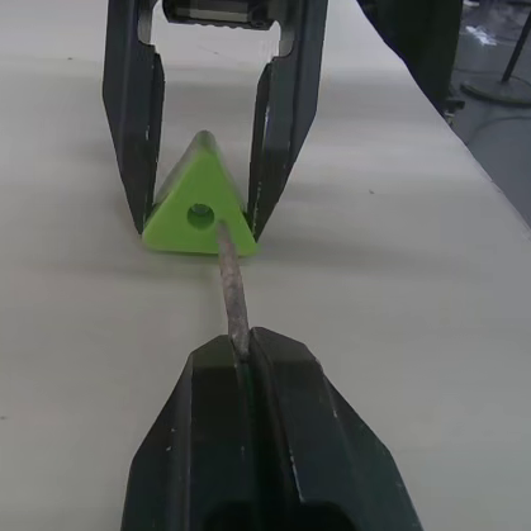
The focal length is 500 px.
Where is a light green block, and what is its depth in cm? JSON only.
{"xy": [199, 195], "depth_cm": 13.7}
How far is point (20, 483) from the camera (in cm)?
9.2
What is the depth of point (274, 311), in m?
0.13
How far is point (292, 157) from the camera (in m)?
0.14
